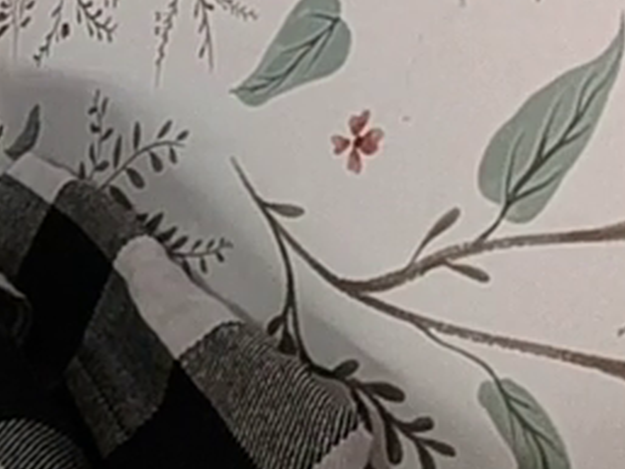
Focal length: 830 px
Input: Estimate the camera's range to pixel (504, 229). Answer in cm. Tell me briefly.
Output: The depth of pixel (504, 229) is 12 centimetres.
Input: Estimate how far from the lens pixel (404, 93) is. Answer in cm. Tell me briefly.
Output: By my estimate, pixel (404, 93) is 14 centimetres from the camera.
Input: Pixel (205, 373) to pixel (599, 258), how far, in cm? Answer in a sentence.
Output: The vector from pixel (205, 373) to pixel (599, 258) has a length of 7 centimetres.
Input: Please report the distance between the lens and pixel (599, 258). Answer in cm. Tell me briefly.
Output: The range from the camera to pixel (599, 258) is 11 centimetres.
